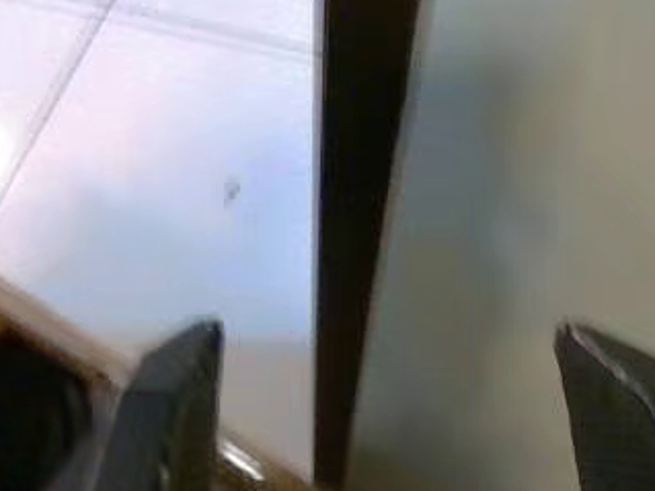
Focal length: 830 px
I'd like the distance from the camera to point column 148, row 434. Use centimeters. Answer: approx. 7.7 cm
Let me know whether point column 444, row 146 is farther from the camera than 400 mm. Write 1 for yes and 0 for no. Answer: 0
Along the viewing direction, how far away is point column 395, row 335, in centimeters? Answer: approx. 33.2 cm
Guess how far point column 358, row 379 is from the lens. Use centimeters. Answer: approx. 38.5 cm
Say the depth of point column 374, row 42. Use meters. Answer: approx. 0.189 m
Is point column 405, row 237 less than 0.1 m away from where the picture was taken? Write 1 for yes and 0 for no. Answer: 0
